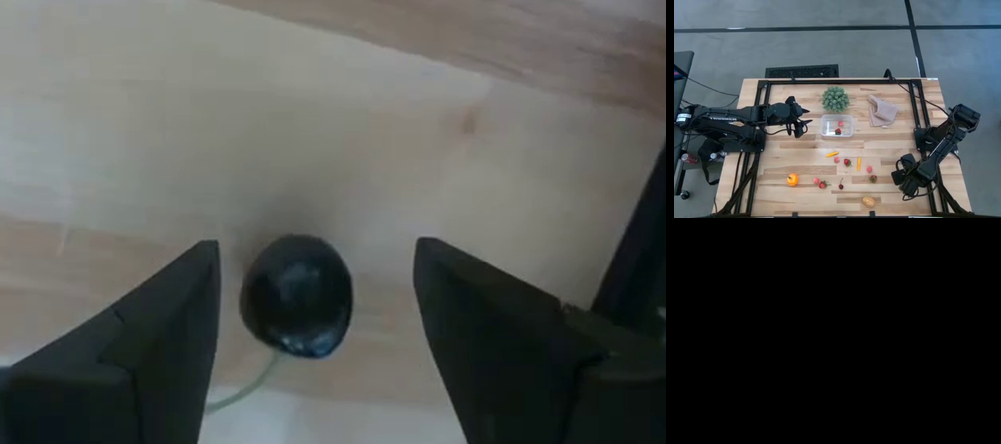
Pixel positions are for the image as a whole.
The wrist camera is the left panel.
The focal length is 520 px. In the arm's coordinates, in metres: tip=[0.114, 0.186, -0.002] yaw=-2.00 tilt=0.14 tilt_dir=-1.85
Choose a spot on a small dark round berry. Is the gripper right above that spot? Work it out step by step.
Small dark round berry: at (298, 297)
Where the gripper would land: (320, 257)
Gap right in the image: about -0.006 m
Gap up in the image: about -0.005 m
Image right, in the arm's axes = (cos(yaw), sin(yaw)) = (cos(-2.00), sin(-2.00)) = (-0.416, -0.909)
Image up, in the arm's axes = (-sin(yaw), cos(yaw)) = (0.909, -0.416)
Move = gap right * image right + gap up * image up = -0.006 * (-0.416, -0.909) + (-0.005) * (0.909, -0.416) = (-0.002, 0.008) m
Target = tip + move = (0.114, 0.186) + (-0.002, 0.008) = (0.112, 0.194) m
Length of the move = sqrt((-0.002)^2 + 0.008^2) = 0.008 m
Lined up (within 0.02 m)? 0.008 < 0.02, so yes
